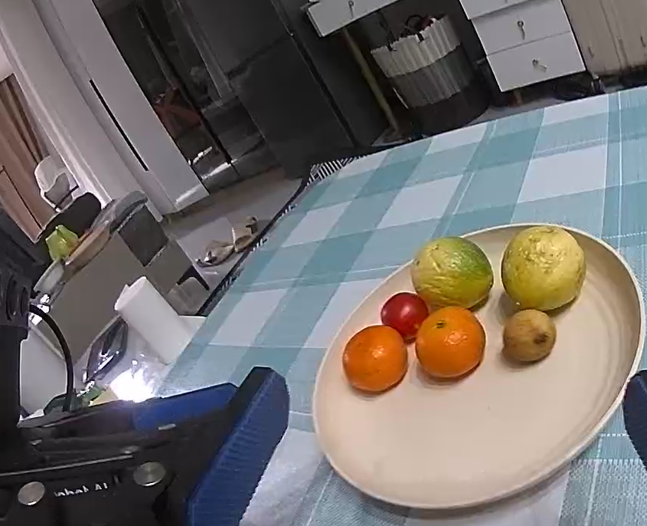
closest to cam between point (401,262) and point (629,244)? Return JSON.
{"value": "point (629,244)"}
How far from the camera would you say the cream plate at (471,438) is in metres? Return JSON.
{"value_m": 0.239}
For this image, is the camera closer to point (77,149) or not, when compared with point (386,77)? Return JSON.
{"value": false}
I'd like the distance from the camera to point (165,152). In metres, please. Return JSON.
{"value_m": 3.392}
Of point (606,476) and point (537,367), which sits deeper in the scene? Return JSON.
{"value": "point (537,367)"}
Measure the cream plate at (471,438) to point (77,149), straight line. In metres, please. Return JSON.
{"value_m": 3.926}
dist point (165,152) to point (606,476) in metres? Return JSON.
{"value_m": 3.614}
